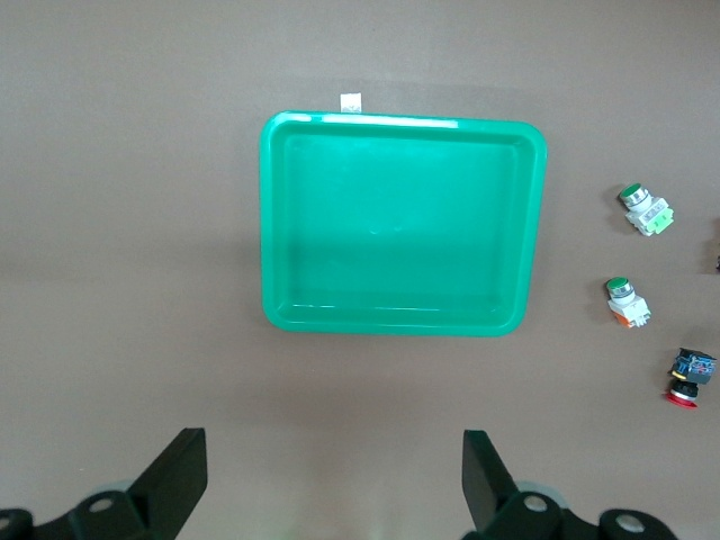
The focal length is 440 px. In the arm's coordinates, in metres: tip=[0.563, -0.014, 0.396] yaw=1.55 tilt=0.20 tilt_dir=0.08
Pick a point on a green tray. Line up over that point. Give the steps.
Green tray: at (398, 219)
Going straight down, the gripper lands at: (348, 236)
Gap right in the image ≈ 0.064 m
Gap up in the image ≈ 0.019 m
Image right, in the arm's axes = (cos(yaw), sin(yaw)) = (cos(1.55), sin(1.55)) = (0.021, 1.000)
Image up, in the arm's axes = (-sin(yaw), cos(yaw)) = (-1.000, 0.021)
Move = gap right × image right + gap up × image up = 0.064 × (0.021, 1.000) + 0.019 × (-1.000, 0.021) = (-0.018, 0.064) m
Goal = tip + move = (0.563, -0.014) + (-0.018, 0.064) = (0.545, 0.050) m
Distance to move = √((-0.018)² + 0.064²) = 0.066 m
Lined up to begin with (within 0.02 m)? 0.066 ≥ 0.02, so no
